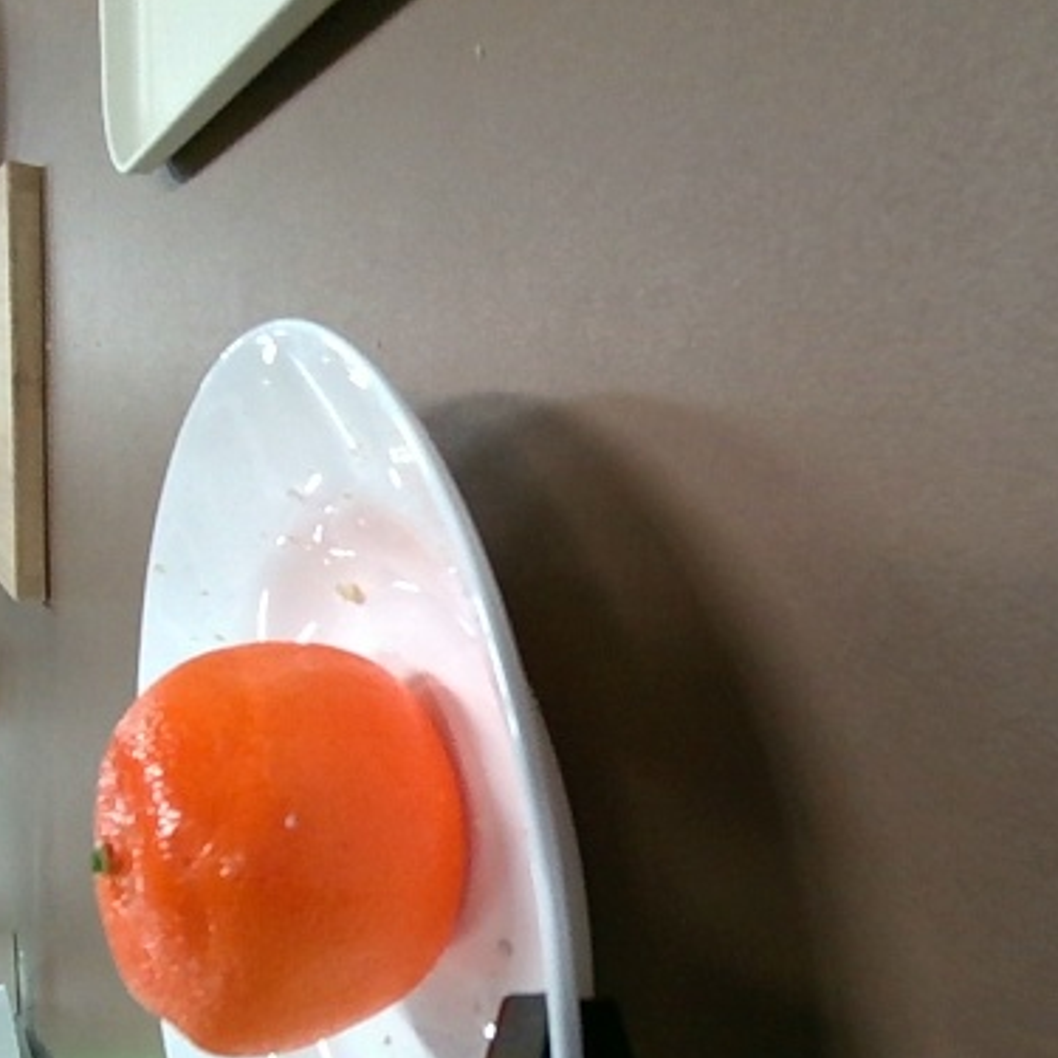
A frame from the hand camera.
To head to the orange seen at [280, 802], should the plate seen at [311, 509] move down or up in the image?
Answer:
down
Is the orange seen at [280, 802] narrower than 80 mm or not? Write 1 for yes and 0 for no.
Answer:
1
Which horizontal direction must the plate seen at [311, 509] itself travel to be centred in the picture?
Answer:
right
